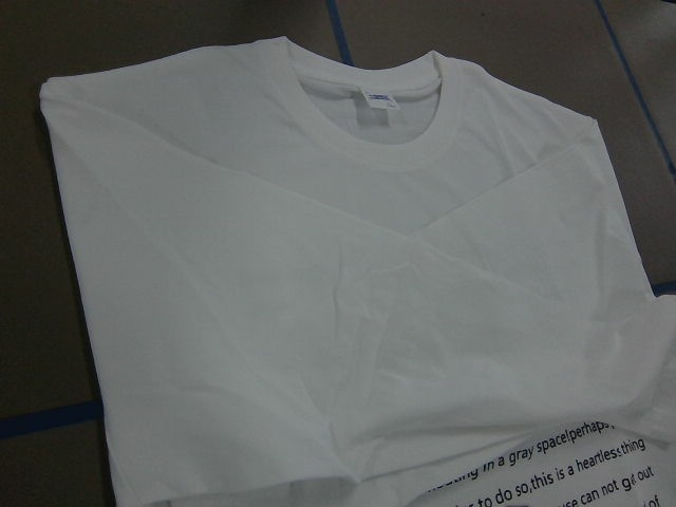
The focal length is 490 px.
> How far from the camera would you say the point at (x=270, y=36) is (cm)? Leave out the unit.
40.3
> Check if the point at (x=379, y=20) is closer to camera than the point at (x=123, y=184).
Nope.
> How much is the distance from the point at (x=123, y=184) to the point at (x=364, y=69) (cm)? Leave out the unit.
23.2
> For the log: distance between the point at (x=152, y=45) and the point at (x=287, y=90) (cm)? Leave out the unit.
10.3
